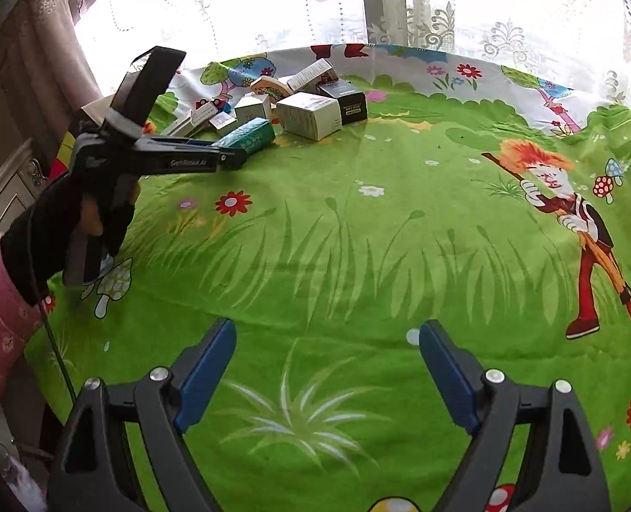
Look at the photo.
The distance from the camera to point <505, 259> exceeds that to point <443, 409> by 1.7in.
Point <194, 412> is at a depth of 2.8in.
The camera depth at point <552, 185> is 7.4in.
